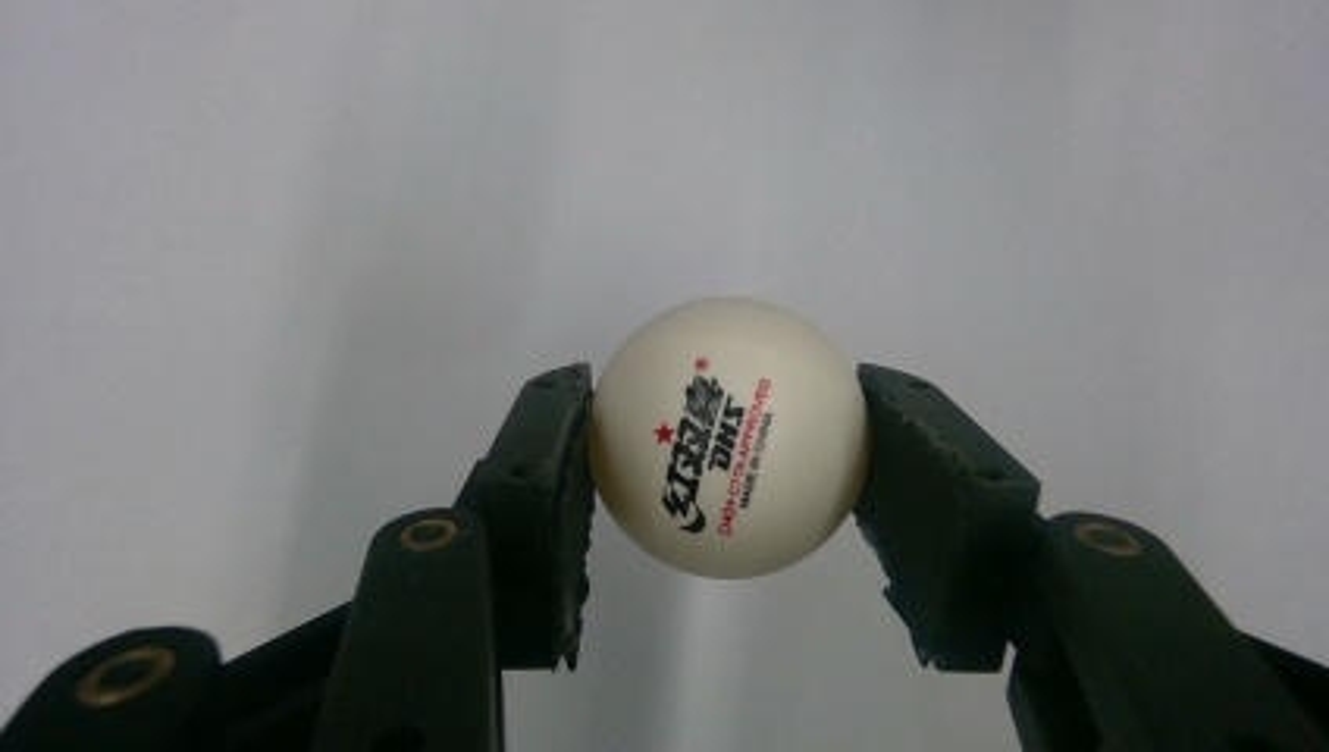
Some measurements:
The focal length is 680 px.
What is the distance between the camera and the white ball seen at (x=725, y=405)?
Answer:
2.8 inches.
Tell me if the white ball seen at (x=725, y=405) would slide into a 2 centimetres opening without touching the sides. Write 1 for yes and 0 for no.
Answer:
0
